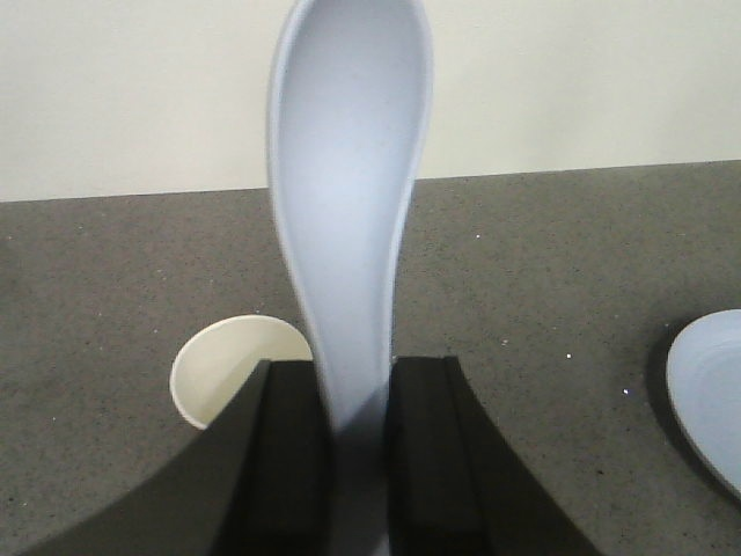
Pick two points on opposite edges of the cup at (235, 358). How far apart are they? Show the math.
Physical size: about 9.0 cm
Edges: (173, 399), (289, 323)
Size in pixels = sqrt((289 - 173)^2 + (399 - 323)^2) = 139 px
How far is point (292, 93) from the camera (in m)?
0.11
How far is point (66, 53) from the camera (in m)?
0.59
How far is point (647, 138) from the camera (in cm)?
75.1
